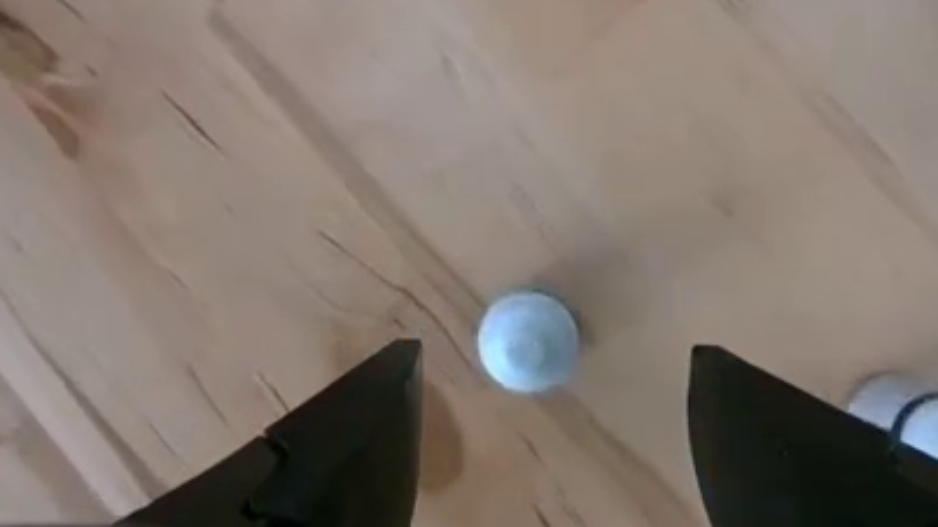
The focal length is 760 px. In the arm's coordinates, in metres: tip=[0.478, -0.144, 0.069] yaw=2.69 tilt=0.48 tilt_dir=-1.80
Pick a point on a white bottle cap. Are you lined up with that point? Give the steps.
White bottle cap: pixel (530, 339)
Spot straight below the gripper: (573, 377)
Gap right in the image ≈ -0.007 m
Gap up in the image ≈ 0.007 m
Image right, in the arm's axes = (cos(yaw), sin(yaw)) = (cos(2.69), sin(2.69)) = (-0.900, 0.436)
Image up, in the arm's axes = (-sin(yaw), cos(yaw)) = (-0.436, -0.900)
Move = gap right × image right + gap up × image up = -0.007 × (-0.900, 0.436) + 0.007 × (-0.436, -0.900) = (0.003, -0.009) m
New position = tip + move = (0.478, -0.144) + (0.003, -0.009) = (0.481, -0.153) m
Length of the move = √(0.003² + (-0.009)²) = 0.009 m
Lined up (within 0.02 m)? 0.009 < 0.02, so yes
